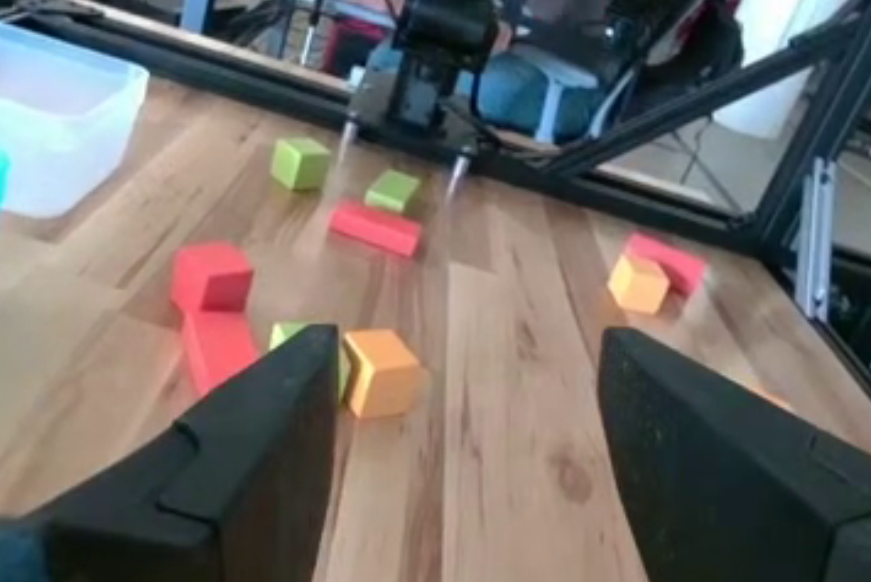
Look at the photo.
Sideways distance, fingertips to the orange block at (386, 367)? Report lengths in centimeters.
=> left by 2.2
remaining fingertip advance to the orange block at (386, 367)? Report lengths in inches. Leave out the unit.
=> 9.0
